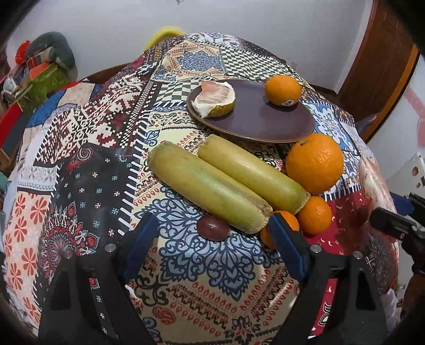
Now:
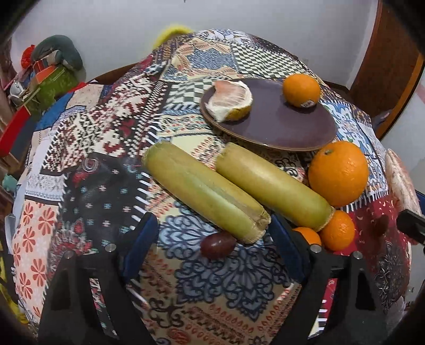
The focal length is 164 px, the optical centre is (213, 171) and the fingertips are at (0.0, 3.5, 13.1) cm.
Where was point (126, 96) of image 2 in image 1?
[119, 93]
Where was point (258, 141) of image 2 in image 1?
[240, 134]
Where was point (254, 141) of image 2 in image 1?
[236, 134]
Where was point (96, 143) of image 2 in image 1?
[90, 135]
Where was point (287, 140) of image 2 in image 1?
[267, 134]
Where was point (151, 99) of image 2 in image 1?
[142, 96]
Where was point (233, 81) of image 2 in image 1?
[219, 82]
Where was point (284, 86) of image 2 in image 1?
[266, 87]
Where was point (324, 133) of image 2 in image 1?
[302, 128]
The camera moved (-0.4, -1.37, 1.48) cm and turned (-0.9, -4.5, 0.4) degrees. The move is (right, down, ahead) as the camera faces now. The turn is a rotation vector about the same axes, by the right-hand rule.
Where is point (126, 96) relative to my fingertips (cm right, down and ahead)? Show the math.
Same point in image 1: (119, 93)
Lens distortion: too large to triangulate
Depth by eye ≈ 19.8 cm
Right of the camera ≈ -12.7 cm
Down from the camera ≈ -10.9 cm
Offset = (right, down, depth) − fingertips = (-12.7, -10.9, 19.8) − (0.0, 3.5, 13.1) = (-12.7, -14.4, 6.7) cm
Is that point where the fingertips would close? no
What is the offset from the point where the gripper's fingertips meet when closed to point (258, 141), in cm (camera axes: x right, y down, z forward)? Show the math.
Same point in image 1: (240, 134)
Lens distortion: too large to triangulate
Depth by eye ≈ 16.5 cm
Right of the camera ≈ 4.8 cm
Down from the camera ≈ -3.2 cm
Offset = (right, down, depth) − fingertips = (4.8, -3.2, 16.5) − (0.0, 3.5, 13.1) = (4.8, -6.7, 3.4) cm
Is that point where the fingertips would close? no
